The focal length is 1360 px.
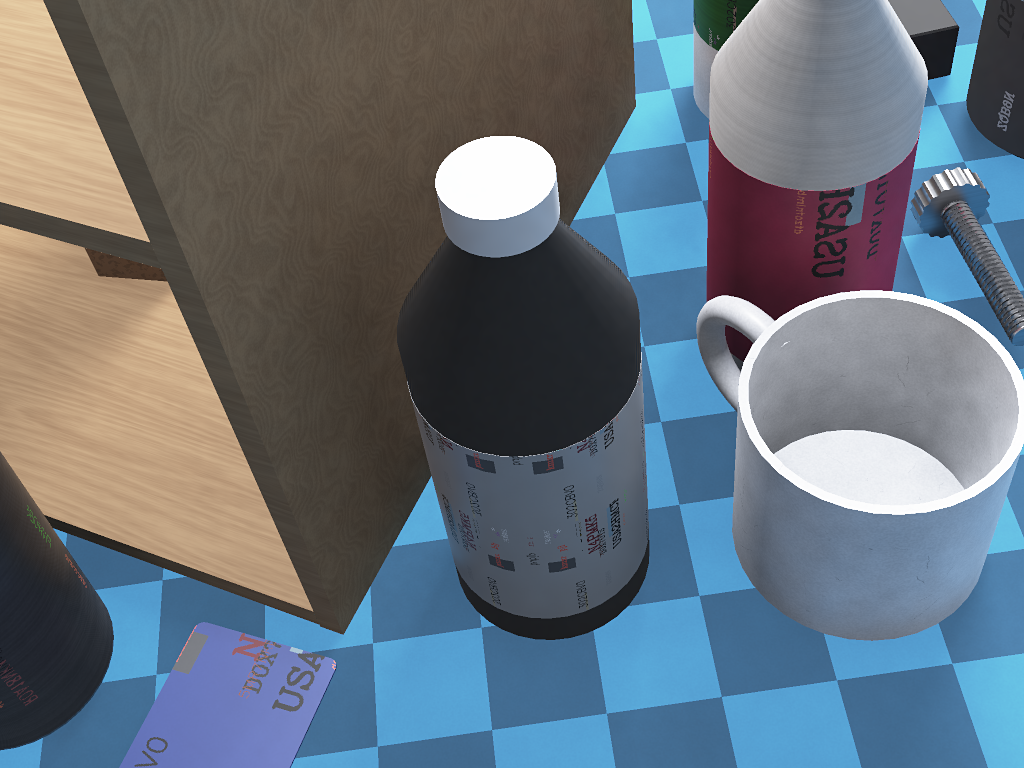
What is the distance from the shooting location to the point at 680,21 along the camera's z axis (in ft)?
2.13

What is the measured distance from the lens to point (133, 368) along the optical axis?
1.752 ft

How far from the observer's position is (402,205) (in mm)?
416

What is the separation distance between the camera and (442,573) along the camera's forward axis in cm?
47.2

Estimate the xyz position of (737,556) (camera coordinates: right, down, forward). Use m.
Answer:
(0.077, 0.059, 0.465)

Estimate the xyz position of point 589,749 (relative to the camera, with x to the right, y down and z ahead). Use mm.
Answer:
(24, 115, 427)

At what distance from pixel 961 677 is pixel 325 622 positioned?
208mm

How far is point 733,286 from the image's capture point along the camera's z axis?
0.47 meters

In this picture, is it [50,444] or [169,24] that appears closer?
[169,24]

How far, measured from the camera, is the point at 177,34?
292mm

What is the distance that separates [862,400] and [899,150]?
9.6 centimetres

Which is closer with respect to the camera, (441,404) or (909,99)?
(441,404)

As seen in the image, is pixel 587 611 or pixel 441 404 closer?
pixel 441 404

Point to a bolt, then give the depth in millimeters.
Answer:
[958,219], 525 millimeters

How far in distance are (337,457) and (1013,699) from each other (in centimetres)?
22.4

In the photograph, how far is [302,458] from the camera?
1.308 feet

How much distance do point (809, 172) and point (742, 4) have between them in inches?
6.19

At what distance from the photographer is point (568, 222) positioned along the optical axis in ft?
1.86
